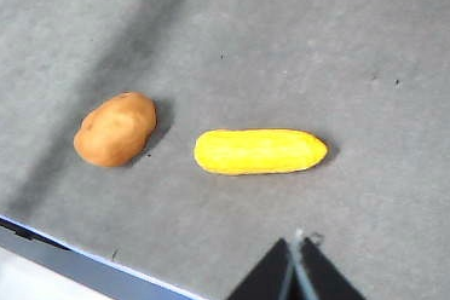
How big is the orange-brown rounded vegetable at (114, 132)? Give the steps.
Physical size ≈ 9.1 cm
Opposite edges: (87, 160), (148, 98)
Apparent size = √((148 - 87)² + (160 - 98)²) = 87 px
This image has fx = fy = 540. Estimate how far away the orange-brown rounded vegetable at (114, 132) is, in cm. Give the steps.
Depth = focal length × physical size / apparent size = 540 × 9.1 / 87 = 56.5 cm
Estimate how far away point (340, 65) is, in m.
0.566
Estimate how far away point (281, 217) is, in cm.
50.8
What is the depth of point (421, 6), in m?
0.565
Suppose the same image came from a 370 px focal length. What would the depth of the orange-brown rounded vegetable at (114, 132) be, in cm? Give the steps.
Depth = focal length × physical size / apparent size = 370 × 9.1 / 87 = 38.7 cm
